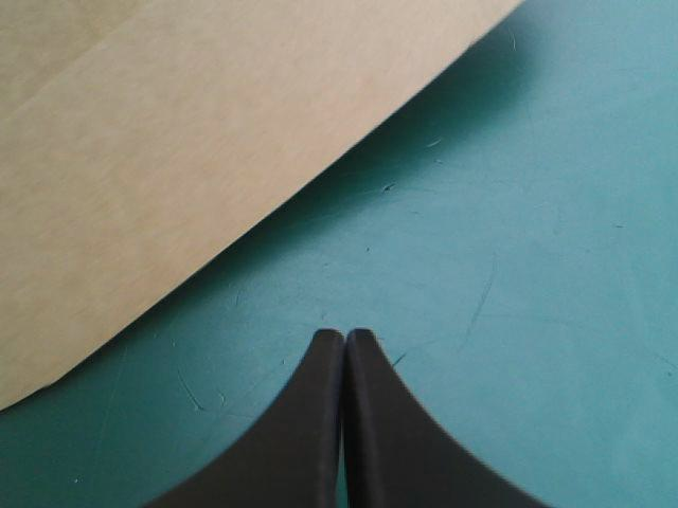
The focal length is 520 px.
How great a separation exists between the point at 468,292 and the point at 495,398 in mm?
42

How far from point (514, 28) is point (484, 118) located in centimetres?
5.8

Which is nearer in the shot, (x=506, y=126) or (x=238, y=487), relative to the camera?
(x=238, y=487)

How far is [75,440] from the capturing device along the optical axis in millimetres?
201

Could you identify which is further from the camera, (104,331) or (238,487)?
(104,331)

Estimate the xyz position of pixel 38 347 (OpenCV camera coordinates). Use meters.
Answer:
(-0.115, 0.046, 0.204)

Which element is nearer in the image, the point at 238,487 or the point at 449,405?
the point at 238,487

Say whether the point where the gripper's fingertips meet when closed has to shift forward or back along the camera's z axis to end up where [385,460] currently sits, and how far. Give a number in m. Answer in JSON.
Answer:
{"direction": "back", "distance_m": 0.052}

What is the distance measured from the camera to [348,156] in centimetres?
24.4

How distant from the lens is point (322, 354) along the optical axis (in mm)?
104

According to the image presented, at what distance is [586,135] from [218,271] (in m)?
0.177

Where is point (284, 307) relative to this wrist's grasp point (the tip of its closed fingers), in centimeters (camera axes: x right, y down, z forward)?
(-2.4, 0.0, 9.5)

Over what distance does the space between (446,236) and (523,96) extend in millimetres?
83

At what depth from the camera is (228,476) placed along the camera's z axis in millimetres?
65

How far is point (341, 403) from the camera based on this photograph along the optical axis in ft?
0.333

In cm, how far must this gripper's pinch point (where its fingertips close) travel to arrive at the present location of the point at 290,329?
9.4

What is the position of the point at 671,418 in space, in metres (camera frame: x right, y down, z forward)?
(0.119, 0.067, 0.188)

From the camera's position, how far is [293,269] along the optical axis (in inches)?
8.81

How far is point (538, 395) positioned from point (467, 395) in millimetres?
25

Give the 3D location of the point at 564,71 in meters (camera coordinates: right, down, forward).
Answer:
(0.111, -0.077, 0.258)

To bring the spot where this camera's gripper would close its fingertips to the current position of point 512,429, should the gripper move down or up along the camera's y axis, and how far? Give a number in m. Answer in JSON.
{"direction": "down", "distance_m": 0.040}

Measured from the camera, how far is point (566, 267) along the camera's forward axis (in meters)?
0.214

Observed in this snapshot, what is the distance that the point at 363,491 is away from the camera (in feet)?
0.226

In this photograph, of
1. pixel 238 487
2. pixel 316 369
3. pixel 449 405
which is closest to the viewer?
pixel 238 487

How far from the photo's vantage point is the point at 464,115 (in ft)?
0.819

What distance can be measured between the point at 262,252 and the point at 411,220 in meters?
0.067

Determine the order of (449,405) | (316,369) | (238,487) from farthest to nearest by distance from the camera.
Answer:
(449,405)
(316,369)
(238,487)
